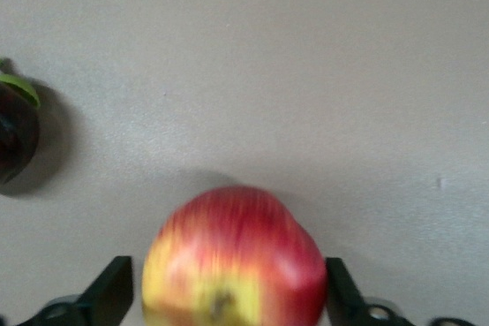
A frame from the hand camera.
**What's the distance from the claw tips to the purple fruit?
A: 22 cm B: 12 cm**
B: 12 cm

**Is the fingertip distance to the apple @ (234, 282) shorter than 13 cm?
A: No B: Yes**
B: Yes

